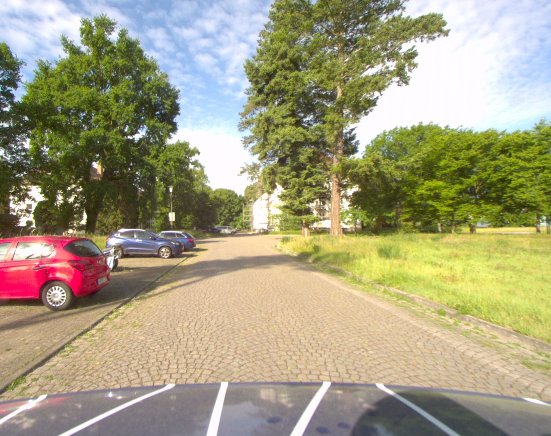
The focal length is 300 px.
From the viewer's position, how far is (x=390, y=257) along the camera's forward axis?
1243cm

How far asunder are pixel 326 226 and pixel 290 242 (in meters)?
42.0

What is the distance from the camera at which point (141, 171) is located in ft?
105

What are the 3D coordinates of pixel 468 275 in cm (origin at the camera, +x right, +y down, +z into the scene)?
(523, 163, 946)

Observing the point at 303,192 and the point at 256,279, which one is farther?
the point at 303,192

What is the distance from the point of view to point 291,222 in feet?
211

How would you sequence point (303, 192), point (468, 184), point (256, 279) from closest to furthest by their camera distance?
point (256, 279)
point (303, 192)
point (468, 184)

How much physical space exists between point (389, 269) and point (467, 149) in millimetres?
30506

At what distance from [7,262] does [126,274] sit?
533 centimetres

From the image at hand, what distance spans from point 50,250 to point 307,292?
5929mm

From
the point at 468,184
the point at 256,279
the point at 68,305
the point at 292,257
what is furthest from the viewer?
the point at 468,184

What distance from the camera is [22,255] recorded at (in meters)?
5.42

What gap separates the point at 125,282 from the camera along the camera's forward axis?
8978mm

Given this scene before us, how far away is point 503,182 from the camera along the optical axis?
3473 centimetres

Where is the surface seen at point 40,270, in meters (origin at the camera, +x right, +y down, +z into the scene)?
(-4.68, 1.03, 5.27)

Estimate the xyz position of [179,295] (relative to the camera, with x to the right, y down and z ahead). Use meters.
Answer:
(-2.45, 1.94, 7.24)

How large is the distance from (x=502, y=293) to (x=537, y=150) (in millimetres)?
29058

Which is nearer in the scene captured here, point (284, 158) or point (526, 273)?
point (526, 273)

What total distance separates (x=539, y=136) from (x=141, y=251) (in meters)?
34.7

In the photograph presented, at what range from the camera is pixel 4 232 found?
91.5 ft

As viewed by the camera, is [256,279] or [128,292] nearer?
[128,292]

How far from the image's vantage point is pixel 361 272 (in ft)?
33.0

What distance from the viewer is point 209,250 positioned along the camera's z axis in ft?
72.0
